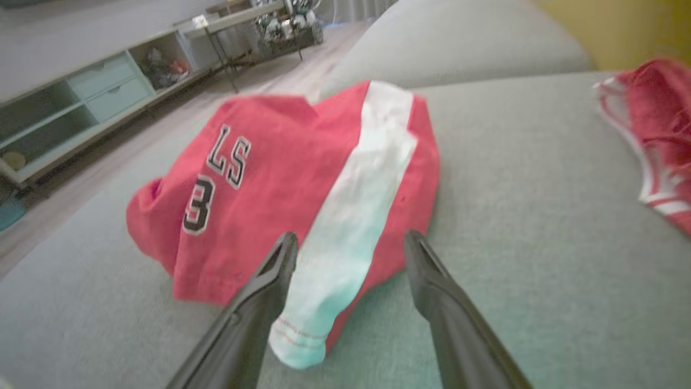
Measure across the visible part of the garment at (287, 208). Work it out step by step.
Actual size ≈ 20.5 cm
Edges: (206, 301), (395, 87)
Size in the image = √((395 - 206)² + (301 - 87)²) = 286 px
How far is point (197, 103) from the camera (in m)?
2.115
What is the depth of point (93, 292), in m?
0.241
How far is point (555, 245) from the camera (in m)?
0.153
